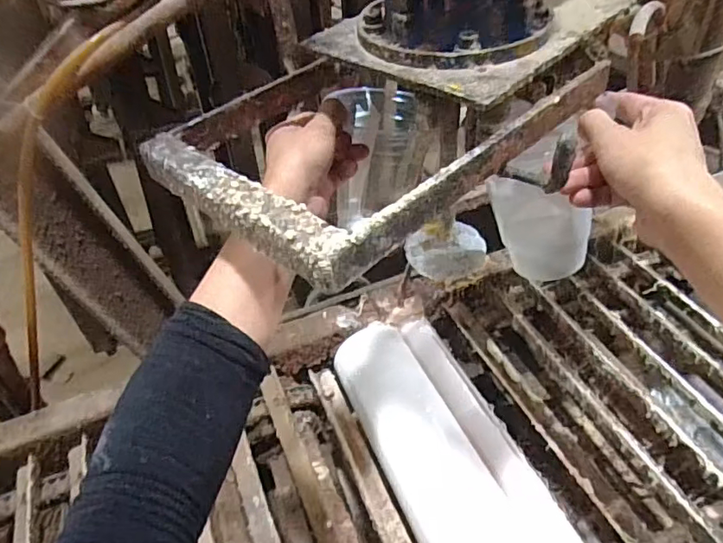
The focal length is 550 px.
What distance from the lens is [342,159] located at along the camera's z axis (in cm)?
46.5

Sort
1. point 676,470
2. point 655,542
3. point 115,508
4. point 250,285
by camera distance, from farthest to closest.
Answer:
point 676,470, point 655,542, point 250,285, point 115,508

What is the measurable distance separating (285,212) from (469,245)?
11.51 inches

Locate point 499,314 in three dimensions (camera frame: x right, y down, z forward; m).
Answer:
(0.216, 0.067, 0.854)

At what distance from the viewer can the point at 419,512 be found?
0.644 metres

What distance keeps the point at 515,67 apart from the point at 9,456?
0.773 meters

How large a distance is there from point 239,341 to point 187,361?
3.5cm

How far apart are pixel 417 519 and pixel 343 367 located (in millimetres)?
241

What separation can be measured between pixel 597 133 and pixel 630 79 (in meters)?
0.538

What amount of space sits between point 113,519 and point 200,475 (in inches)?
1.92

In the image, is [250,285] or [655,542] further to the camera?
[655,542]

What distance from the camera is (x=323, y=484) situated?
0.688 m

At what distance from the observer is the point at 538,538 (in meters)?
0.611

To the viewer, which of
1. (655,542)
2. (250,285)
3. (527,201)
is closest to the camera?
(250,285)

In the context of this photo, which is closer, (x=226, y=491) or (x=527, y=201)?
(x=527, y=201)

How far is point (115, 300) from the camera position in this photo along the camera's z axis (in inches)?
47.20

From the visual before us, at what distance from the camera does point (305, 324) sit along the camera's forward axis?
0.837 m

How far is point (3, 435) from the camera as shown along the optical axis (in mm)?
731

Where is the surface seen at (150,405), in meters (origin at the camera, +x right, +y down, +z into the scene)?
(-0.114, 0.073, 0.297)

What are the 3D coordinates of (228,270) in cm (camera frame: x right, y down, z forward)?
(-8.7, -0.1, 35.8)

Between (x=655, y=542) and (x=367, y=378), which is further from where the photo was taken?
(x=367, y=378)

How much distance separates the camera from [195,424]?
0.304 meters

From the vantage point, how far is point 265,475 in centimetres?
80.7
